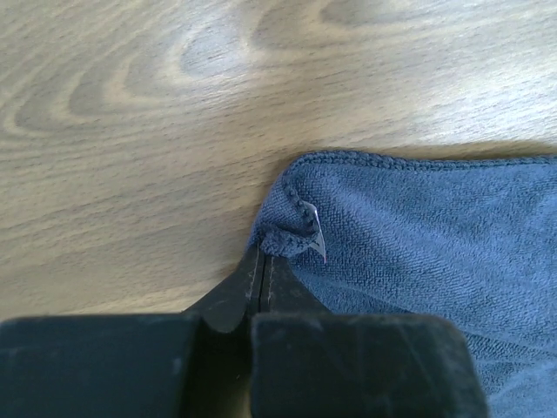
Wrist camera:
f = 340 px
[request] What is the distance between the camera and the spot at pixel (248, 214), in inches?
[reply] 5.6in
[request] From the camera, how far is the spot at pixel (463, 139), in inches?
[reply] 5.1in
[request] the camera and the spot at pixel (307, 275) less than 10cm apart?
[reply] Nope
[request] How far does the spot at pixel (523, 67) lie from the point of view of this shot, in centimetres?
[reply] 11.6cm
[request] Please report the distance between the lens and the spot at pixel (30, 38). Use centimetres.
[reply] 11.2cm
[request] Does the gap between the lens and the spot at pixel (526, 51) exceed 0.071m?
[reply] Yep
